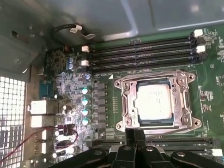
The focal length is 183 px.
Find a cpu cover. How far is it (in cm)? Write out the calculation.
Pixel: (182, 106)
Edge pixels: (152, 72), (159, 134)
Apparent span = √((159 - 152)² + (134 - 72)²) = 62 px
Physical span ≈ 7.6 cm
Depth = focal length × physical span / apparent span = 183 × 7.6 / 62 = 22.4 cm
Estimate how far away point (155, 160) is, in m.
0.101
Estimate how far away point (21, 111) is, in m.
0.229
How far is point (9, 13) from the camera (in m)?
0.181
